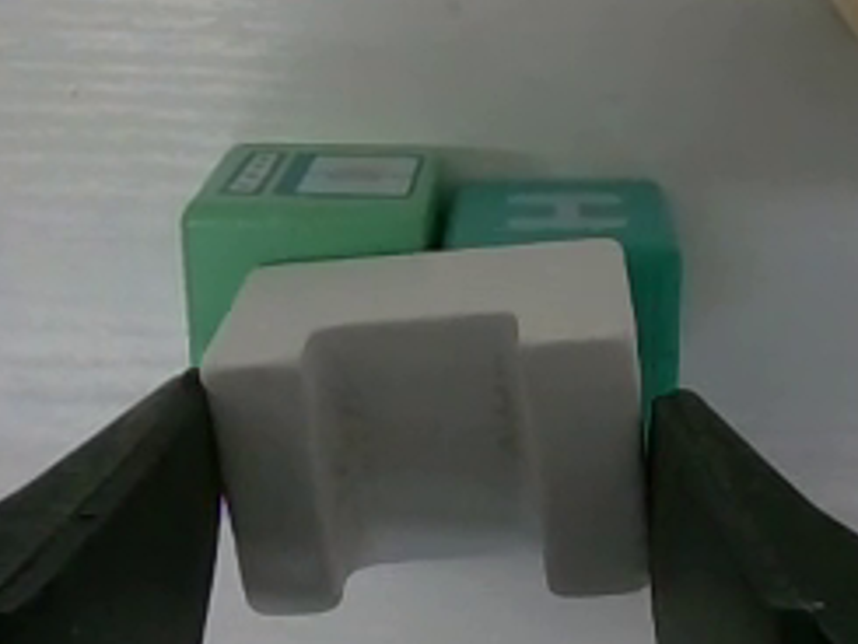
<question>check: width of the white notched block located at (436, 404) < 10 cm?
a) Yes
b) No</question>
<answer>a) Yes</answer>
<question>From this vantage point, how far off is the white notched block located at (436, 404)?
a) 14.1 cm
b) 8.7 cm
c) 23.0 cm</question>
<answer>a) 14.1 cm</answer>
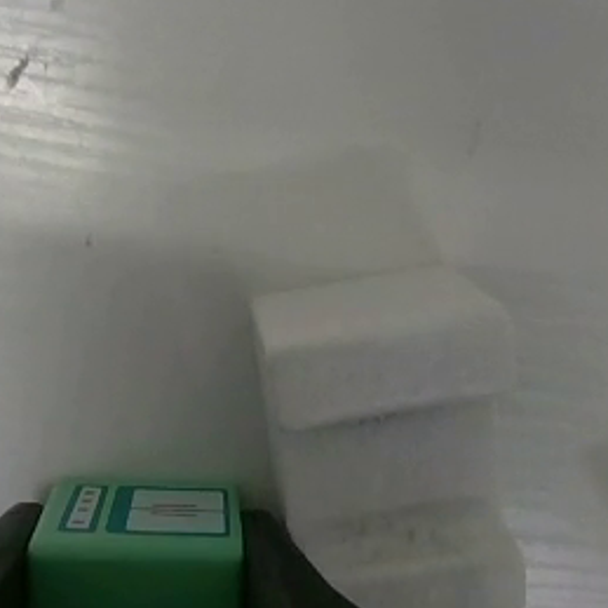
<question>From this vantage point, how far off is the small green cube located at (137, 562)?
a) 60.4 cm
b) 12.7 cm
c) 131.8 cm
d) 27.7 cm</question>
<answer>b) 12.7 cm</answer>
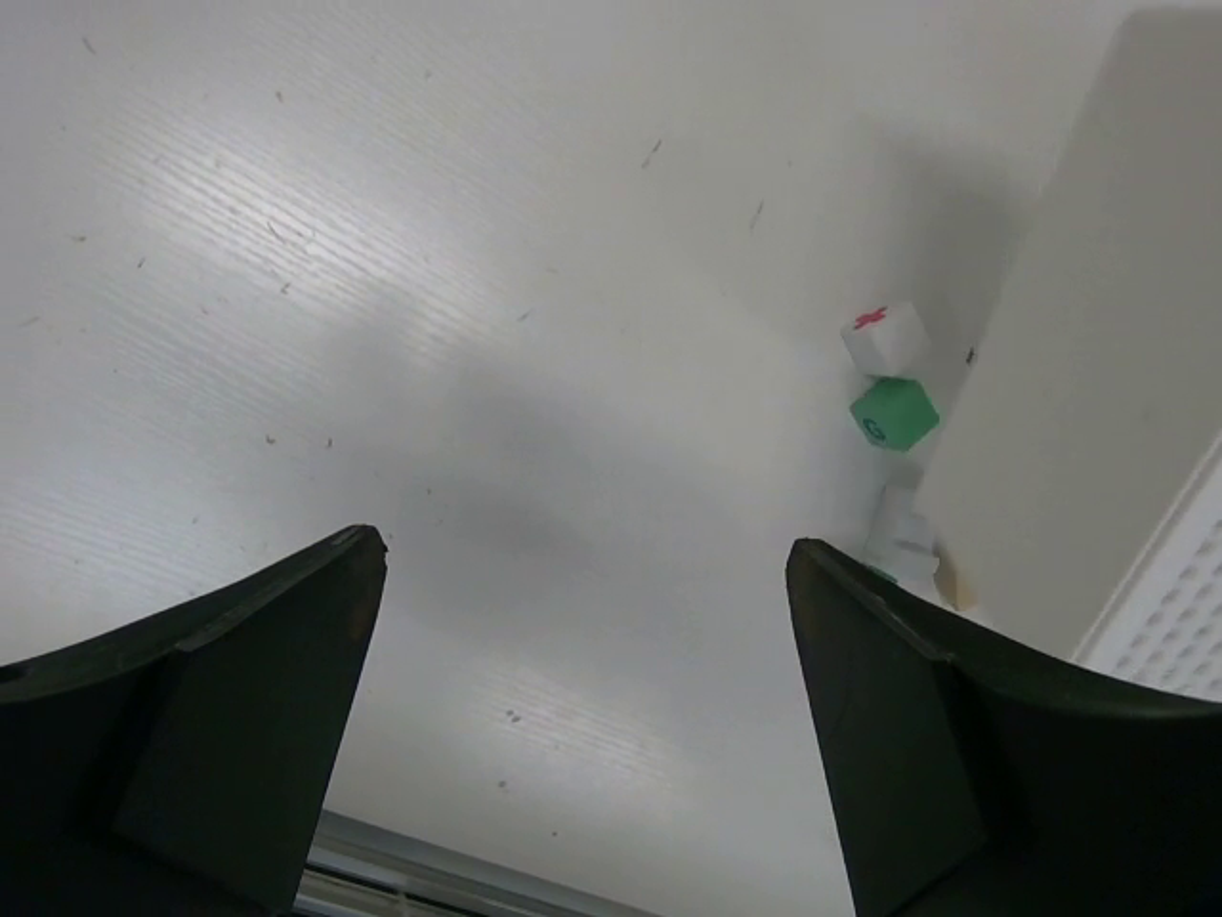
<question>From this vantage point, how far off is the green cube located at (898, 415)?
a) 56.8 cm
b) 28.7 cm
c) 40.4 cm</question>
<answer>c) 40.4 cm</answer>
